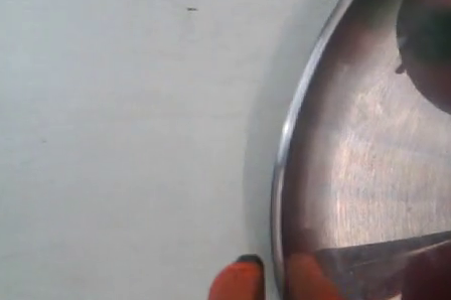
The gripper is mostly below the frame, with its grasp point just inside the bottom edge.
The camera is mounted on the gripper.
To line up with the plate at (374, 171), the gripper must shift right.
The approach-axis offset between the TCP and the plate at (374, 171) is 61 millimetres.
